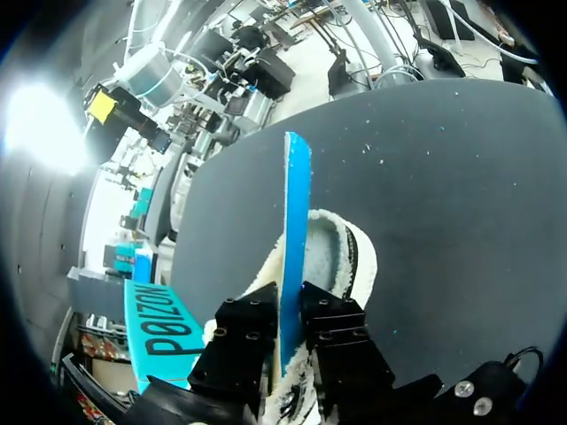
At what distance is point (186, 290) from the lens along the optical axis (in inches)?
14.81

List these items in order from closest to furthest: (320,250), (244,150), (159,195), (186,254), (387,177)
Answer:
(320,250) < (387,177) < (244,150) < (186,254) < (159,195)

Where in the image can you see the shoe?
(343, 256)

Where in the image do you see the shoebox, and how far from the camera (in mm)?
(159, 329), 222 mm

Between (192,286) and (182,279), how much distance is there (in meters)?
0.082

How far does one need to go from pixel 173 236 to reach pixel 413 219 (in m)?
1.228

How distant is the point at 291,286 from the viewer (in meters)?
0.087

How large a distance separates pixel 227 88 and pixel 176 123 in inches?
70.11

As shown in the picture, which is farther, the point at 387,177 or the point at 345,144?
the point at 345,144

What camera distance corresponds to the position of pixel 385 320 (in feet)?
0.398

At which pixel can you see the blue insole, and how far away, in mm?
(294, 212), 87 mm

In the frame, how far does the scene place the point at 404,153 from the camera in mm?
147

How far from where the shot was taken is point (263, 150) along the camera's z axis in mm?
306

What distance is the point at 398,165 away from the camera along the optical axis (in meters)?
0.149

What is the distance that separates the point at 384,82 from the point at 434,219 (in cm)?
90.4

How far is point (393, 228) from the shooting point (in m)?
0.140

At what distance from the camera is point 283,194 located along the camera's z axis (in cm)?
24.1

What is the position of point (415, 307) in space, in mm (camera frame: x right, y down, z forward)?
(98, 70, 109)

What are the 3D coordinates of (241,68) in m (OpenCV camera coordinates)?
(-0.540, -1.681, 1.557)

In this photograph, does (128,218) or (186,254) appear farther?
(128,218)
